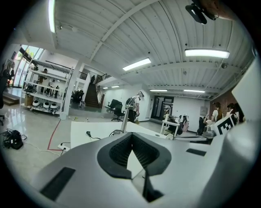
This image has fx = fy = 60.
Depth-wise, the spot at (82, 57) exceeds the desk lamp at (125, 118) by 1.55 m.
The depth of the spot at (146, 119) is 4.61 m.
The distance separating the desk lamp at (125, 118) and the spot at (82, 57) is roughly 3.53 m.
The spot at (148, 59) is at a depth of 1.55 m.
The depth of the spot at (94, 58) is 2.27 m.
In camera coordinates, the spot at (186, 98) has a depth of 3.60 m.
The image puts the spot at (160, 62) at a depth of 1.99 m.
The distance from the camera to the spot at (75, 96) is 3.29 m.
